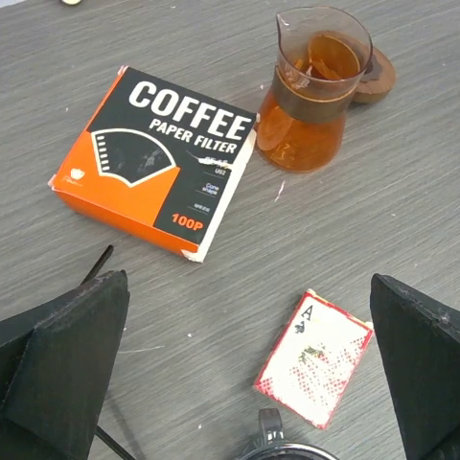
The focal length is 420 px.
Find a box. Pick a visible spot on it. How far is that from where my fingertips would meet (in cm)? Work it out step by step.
Where the fingertips would meet: at (247, 282), depth: about 14.9 cm
Box: at (149, 174), depth: about 33.9 cm
Ahead = object depth - fingertip depth = 33.9 - 14.9 = 19.0 cm
Right of the fingertips: about -8.4 cm
Down from the fingertips: about -6.5 cm
Distance = sqrt(ahead^2 + right^2 + down^2) = sqrt(19.0^2 + (-8.4)^2 + (-6.5)^2) = 21.8 cm
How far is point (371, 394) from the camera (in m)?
0.35
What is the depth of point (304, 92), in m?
0.32
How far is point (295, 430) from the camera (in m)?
0.34
